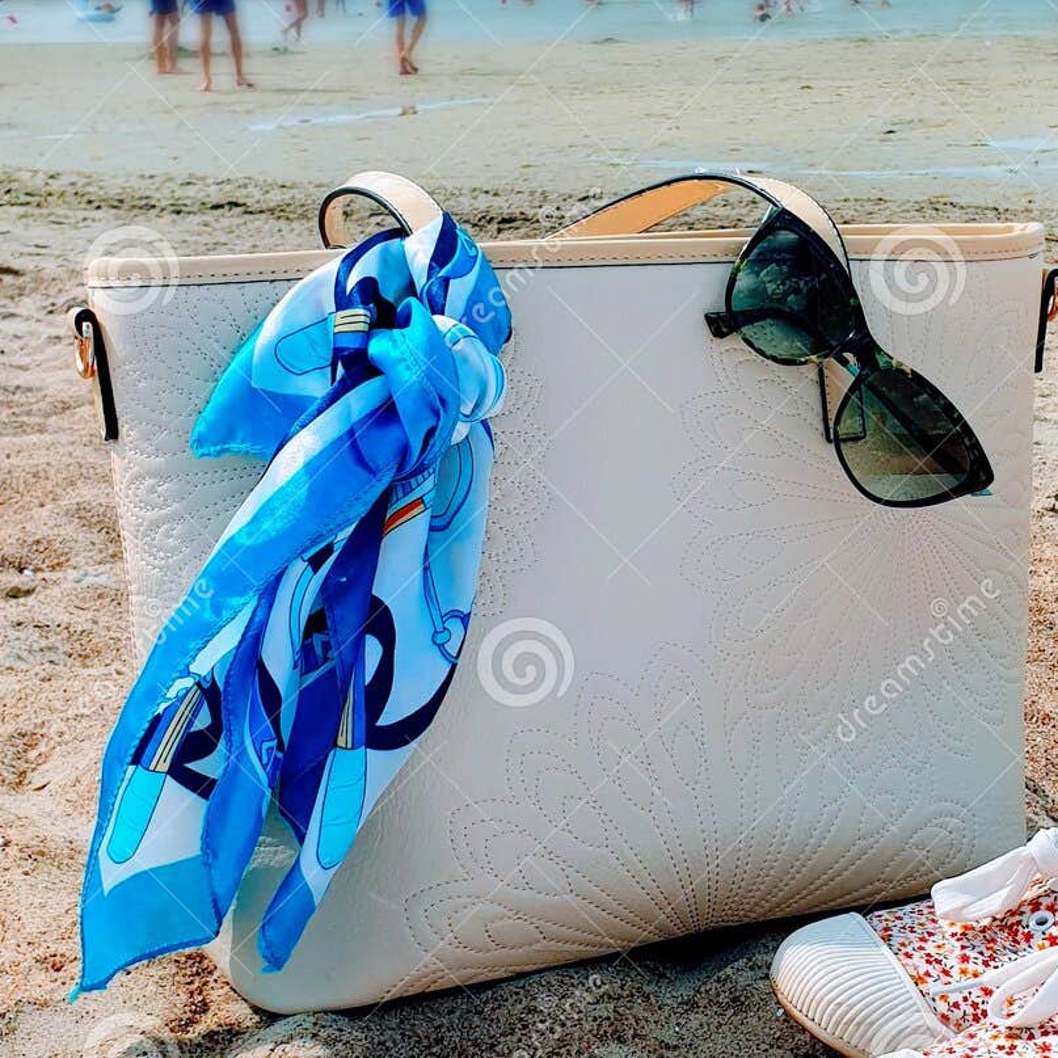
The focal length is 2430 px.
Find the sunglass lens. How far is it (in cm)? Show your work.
Pixel: (906, 441)
Endpoints: (846, 397), (983, 490)
Span in pixels = sqrt((983 - 846)^2 + (490 - 397)^2) = 166 px
Physical span: about 6.1 cm
Distance = focal length * physical span / span in pixels = 2430 * 6.1 / 166 = 89.3 cm
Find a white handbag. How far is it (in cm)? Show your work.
Pixel: (640, 601)
Endpoints: (135, 601), (1025, 601)
Span in pixels = 1025 - 135 = 890 px
Physical span: about 32.7 cm
Distance = focal length * physical span / span in pixels = 2430 * 32.7 / 890 = 89.3 cm
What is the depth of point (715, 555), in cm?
89.0
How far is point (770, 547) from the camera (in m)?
0.899
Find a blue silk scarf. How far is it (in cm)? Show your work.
Pixel: (306, 601)
Endpoints: (100, 986), (452, 222)
Span in pixels = sqrt((452 - 100)^2 + (986 - 222)^2) = 841 px
Physical span: about 28.6 cm
Distance = focal length * physical span / span in pixels = 2430 * 28.6 / 841 = 82.6 cm
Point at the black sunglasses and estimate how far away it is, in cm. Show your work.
Pixel: (838, 333)
Endpoints: (746, 186), (951, 497)
Span in pixels = sqrt((951 - 746)^2 + (497 - 186)^2) = 372 px
Physical span: about 13.4 cm
Distance = focal length * physical span / span in pixels = 2430 * 13.4 / 372 = 87.5 cm
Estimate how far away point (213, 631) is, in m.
0.817
